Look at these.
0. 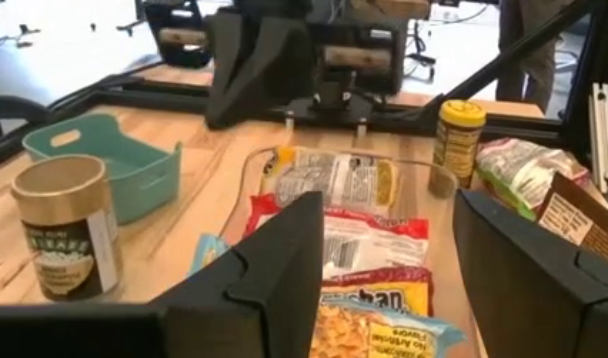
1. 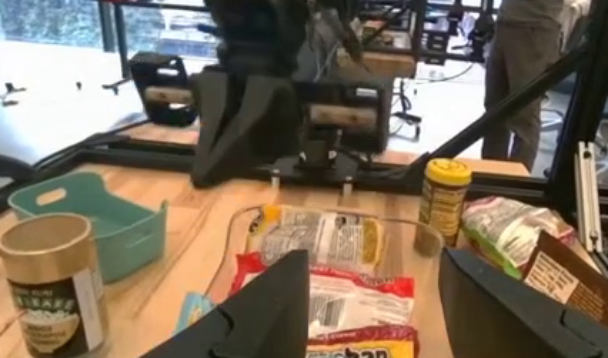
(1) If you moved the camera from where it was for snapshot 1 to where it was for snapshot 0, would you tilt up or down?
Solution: Down.
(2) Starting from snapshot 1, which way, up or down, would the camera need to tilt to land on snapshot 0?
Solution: Down.
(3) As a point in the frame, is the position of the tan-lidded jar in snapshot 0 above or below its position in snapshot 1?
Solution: Above.
